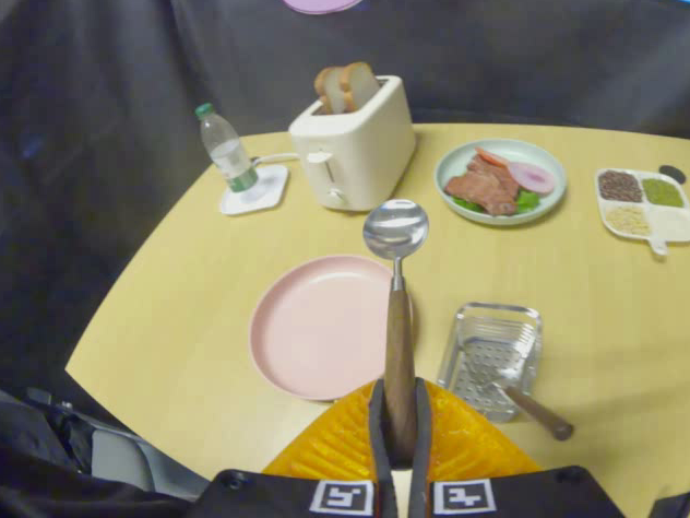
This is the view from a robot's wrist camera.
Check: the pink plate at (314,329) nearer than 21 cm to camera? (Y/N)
N
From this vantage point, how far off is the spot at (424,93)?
roughly 71.7 cm
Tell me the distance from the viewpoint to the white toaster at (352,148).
roughly 46.0 cm
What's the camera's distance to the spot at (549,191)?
roughly 45.7 cm
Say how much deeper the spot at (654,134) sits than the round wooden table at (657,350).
roughly 22.5 cm
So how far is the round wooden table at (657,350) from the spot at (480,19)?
roughly 71.8 cm
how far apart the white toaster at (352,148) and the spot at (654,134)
roughly 64.5 cm
